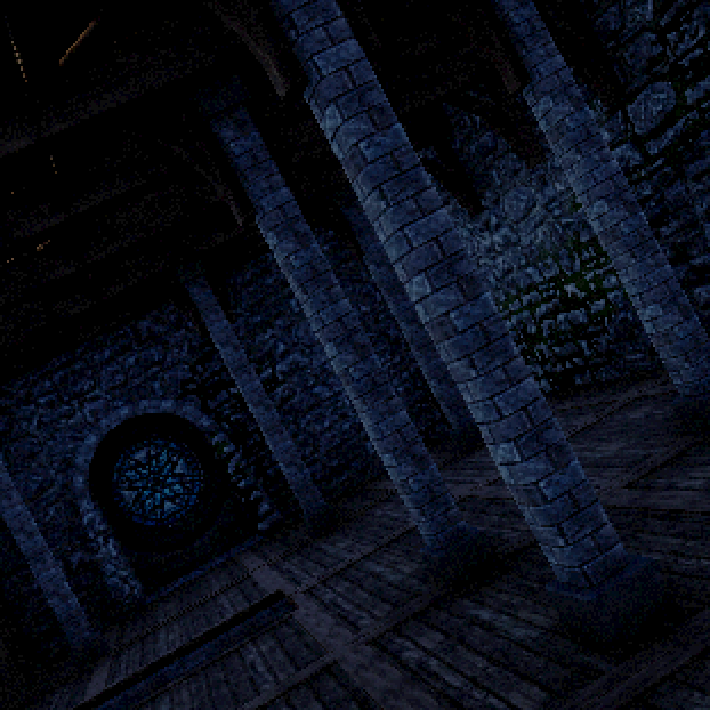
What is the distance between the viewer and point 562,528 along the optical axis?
4806mm

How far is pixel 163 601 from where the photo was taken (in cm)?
1397

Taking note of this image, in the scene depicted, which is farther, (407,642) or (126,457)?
(126,457)

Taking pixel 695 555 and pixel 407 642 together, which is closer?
pixel 695 555

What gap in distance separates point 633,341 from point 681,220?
103 inches

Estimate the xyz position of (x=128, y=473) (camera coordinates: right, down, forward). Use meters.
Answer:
(-5.15, 2.70, 15.85)

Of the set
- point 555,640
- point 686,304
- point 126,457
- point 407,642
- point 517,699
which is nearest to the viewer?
point 517,699

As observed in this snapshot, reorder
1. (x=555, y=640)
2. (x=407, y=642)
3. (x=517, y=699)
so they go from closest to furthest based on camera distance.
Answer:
1. (x=517, y=699)
2. (x=555, y=640)
3. (x=407, y=642)

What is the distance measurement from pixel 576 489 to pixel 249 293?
1209cm

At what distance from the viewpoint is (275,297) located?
16263 millimetres

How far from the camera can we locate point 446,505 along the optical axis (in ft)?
23.6

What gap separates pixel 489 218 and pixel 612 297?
3.14 metres

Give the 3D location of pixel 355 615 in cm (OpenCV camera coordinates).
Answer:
(-2, 282, 769)

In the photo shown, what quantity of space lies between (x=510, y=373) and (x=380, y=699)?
2.66 meters

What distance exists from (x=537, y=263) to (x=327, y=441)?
5.59 m

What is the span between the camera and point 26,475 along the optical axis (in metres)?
14.2

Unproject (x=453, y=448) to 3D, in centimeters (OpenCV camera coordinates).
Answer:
(188, 191, 1479)

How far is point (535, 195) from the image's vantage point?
13.5 metres

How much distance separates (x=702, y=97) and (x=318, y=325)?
19.5 feet

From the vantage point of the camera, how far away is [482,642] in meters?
5.65

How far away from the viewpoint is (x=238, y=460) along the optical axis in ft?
49.9

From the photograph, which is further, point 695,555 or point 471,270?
point 695,555

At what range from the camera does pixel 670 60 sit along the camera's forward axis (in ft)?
33.1
